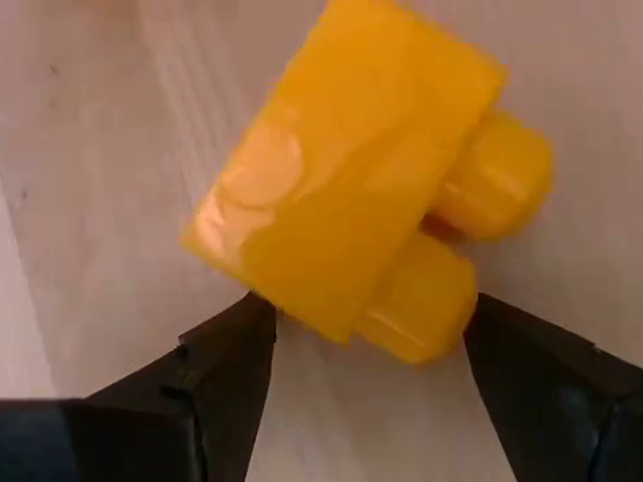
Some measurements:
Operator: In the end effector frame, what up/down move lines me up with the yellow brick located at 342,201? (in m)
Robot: 0.035 m up.
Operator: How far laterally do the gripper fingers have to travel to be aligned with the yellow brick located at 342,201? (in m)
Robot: 0.008 m to the left.
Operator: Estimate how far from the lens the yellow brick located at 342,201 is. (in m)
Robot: Approximately 0.081 m.
